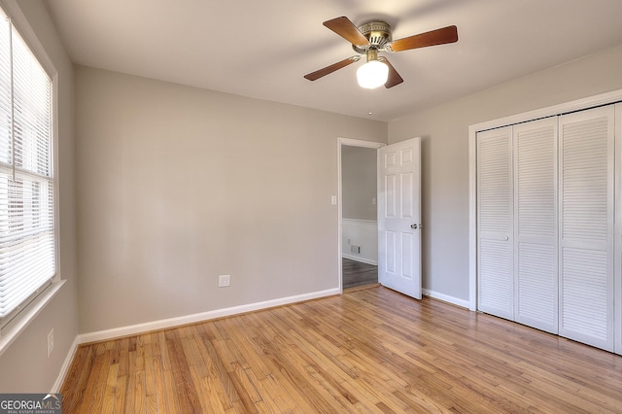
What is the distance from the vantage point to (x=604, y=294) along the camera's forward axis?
2414mm

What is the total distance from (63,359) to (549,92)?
4570 mm

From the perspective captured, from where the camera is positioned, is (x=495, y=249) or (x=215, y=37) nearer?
(x=215, y=37)

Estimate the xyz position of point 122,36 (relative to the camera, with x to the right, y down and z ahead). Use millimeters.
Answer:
(-1385, -1256, 2150)

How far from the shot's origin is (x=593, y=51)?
7.93 ft

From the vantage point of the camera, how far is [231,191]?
3.24 metres

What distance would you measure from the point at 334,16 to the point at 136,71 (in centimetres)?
193

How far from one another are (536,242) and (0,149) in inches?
155

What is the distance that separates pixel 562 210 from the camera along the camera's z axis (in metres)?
2.65

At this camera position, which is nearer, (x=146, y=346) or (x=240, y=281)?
(x=146, y=346)

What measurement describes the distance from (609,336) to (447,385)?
5.18 ft

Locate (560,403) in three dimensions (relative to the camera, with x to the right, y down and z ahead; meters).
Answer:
(1.53, 1.21, 1.79)

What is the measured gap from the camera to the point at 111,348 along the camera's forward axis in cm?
250

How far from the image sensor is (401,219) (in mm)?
3947

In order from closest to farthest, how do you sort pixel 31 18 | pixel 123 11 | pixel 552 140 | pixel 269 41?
pixel 31 18
pixel 123 11
pixel 269 41
pixel 552 140

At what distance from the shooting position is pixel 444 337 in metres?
2.68

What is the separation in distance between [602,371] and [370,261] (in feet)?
12.6

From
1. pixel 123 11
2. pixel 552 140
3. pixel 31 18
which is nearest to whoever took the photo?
pixel 31 18

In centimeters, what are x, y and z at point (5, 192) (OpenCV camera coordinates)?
(-139, -6, 133)

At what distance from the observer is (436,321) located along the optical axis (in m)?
3.06

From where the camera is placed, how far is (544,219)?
9.11 ft

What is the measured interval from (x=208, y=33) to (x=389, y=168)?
9.36ft

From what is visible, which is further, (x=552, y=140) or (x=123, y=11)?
(x=552, y=140)
